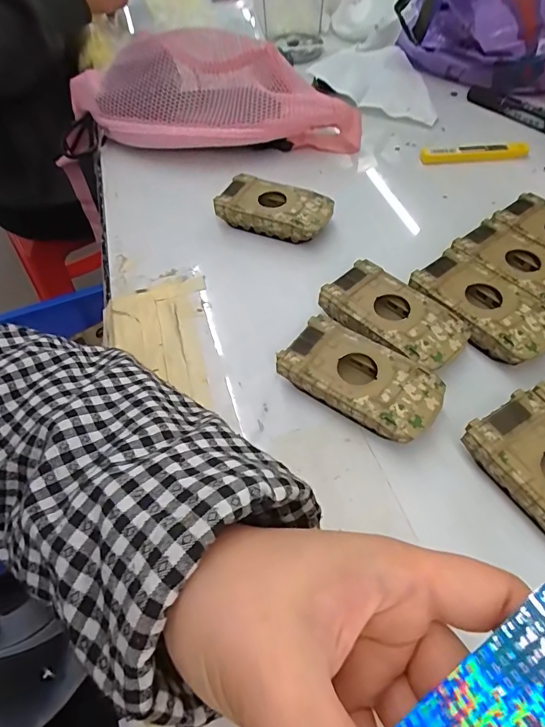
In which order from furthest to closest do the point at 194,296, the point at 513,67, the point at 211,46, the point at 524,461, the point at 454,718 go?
the point at 513,67
the point at 211,46
the point at 194,296
the point at 524,461
the point at 454,718

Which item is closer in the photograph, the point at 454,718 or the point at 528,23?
the point at 454,718

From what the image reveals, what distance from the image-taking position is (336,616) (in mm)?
128

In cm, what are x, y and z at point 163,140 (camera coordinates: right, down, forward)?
(-11.0, -22.6, 44.4)

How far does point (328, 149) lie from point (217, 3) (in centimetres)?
50.9

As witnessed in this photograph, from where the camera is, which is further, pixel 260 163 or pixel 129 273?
pixel 260 163

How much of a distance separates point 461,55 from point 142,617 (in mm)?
637

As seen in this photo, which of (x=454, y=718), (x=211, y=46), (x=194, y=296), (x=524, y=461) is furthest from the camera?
(x=211, y=46)

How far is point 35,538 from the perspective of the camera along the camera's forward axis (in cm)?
15.9

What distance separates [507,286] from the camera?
0.999ft

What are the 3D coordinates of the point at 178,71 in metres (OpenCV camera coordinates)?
(-0.095, -0.294, 0.442)

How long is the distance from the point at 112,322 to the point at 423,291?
0.231 meters

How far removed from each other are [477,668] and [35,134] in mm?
720

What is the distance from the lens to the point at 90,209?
2.292 ft

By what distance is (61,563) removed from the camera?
5.82 inches

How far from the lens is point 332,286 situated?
0.310 meters

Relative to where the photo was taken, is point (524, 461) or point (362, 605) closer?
point (362, 605)

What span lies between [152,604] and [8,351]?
0.192m

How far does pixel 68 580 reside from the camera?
0.146 m

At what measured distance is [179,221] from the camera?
421 mm

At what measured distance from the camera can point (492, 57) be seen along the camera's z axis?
482 mm

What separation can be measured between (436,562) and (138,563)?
9.2 cm

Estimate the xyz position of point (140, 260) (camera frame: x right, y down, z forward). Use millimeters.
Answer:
(-111, -86, 370)
